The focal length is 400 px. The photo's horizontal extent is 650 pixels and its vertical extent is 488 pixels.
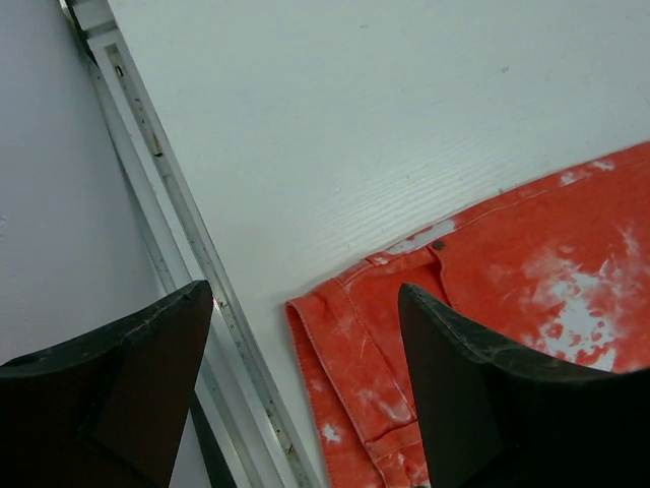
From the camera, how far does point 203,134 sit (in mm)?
293

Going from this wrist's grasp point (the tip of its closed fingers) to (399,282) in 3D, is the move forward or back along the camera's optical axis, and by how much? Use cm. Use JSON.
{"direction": "forward", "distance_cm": 13.4}

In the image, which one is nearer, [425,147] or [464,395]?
[464,395]

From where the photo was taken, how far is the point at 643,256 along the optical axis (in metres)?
0.306

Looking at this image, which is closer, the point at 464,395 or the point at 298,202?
the point at 464,395

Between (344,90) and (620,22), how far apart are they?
24.3 centimetres

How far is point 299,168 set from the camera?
29.6cm

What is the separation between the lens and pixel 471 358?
0.079m

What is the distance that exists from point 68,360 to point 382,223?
0.244 m

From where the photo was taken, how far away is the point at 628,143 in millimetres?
320

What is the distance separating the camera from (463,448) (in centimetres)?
8.3

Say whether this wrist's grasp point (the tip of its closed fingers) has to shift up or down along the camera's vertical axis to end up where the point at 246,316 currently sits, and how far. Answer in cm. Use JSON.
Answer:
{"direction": "down", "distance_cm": 3.2}

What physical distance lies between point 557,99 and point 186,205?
1.000 feet

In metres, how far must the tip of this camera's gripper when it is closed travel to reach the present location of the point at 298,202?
0.153

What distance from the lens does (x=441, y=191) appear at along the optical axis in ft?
0.995

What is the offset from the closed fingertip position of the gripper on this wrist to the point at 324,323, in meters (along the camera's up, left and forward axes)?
(-0.034, -0.010, 0.115)

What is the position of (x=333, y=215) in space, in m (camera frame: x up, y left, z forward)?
(0.024, -0.012, 0.295)

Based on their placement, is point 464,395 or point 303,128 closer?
point 464,395

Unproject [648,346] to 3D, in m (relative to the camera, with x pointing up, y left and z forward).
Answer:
(-0.071, -0.240, 0.285)

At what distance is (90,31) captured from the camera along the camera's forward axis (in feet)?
1.005

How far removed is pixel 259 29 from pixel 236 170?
0.112 meters

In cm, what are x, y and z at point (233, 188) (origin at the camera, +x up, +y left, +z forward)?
(4.3, 6.1, 29.1)

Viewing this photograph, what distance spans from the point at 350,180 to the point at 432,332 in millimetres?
207

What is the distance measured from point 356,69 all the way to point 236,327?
216 mm

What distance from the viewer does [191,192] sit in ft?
0.948
